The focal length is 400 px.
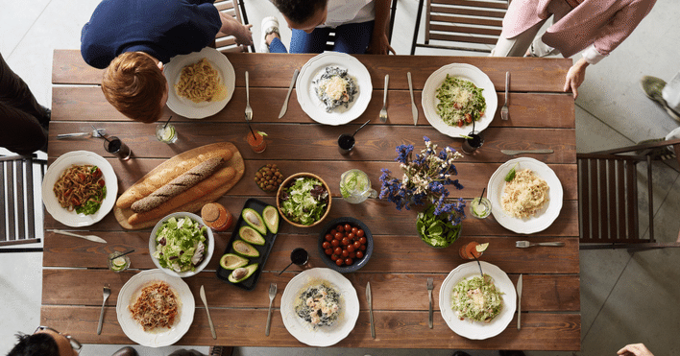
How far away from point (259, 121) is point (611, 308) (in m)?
2.93

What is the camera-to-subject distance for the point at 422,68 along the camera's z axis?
7.08 ft

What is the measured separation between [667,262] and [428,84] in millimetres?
2504

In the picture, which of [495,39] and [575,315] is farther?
[495,39]

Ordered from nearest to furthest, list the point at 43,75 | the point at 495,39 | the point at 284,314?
1. the point at 284,314
2. the point at 495,39
3. the point at 43,75

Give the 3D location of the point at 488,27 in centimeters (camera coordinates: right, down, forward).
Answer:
(103, -104, 280)

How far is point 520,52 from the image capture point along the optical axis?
2628mm

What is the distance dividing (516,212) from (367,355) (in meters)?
1.60

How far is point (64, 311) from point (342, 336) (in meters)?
1.38

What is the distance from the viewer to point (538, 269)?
6.57 ft

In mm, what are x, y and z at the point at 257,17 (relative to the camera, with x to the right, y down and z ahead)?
(-703, -1371, 3467)

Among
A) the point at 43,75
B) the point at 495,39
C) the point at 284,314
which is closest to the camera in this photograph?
the point at 284,314

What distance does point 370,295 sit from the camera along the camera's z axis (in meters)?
1.97

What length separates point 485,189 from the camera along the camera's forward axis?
6.67 ft

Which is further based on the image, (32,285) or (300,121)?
(32,285)

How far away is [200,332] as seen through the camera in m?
1.97

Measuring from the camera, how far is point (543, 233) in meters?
2.02

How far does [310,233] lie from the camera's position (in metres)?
2.03

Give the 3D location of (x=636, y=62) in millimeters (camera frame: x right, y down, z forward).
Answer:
(2431, -944, 3317)

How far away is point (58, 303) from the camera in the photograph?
6.54ft

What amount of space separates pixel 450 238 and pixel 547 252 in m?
0.53

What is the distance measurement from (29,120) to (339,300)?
215 centimetres

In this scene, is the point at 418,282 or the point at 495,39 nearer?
the point at 418,282
